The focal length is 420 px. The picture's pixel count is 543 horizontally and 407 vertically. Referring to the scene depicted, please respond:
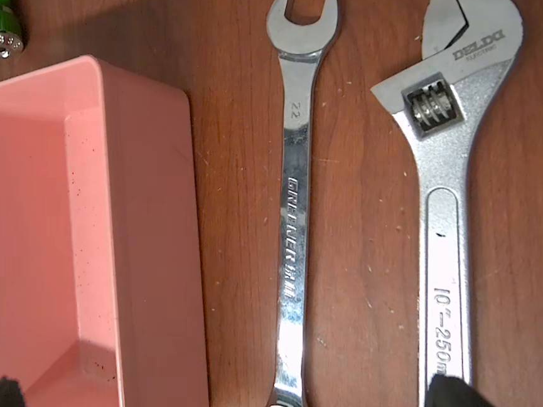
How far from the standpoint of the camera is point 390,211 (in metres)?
0.224

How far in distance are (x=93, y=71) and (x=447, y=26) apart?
178mm

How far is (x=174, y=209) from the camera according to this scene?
260 millimetres

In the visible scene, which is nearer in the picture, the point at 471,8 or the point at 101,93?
the point at 471,8

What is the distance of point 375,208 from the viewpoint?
0.227 meters

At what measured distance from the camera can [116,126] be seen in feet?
0.699

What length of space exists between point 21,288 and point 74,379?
0.085 m

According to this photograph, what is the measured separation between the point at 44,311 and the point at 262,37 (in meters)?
0.260

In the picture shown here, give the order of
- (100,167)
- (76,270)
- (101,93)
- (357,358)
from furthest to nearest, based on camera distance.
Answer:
(76,270)
(100,167)
(357,358)
(101,93)

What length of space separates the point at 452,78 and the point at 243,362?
0.198 m

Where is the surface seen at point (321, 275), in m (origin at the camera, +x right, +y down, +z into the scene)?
(0.027, 0.037, 0.246)

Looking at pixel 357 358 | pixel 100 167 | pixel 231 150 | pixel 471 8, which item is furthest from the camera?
pixel 100 167

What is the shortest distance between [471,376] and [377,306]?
4.9 cm

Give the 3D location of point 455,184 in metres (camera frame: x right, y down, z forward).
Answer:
(0.082, -0.009, 0.200)

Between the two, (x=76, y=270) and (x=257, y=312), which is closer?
(x=257, y=312)

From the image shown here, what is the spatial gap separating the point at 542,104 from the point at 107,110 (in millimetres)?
199

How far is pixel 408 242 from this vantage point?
222 millimetres

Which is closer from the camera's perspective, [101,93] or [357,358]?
[101,93]

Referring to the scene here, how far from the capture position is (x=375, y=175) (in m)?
0.225

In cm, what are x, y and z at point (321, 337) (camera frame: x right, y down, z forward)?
(2.7, 7.0, 25.2)

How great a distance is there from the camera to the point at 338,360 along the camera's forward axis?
24.8 cm

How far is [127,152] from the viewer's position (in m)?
0.220

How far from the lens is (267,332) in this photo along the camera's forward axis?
0.268 meters
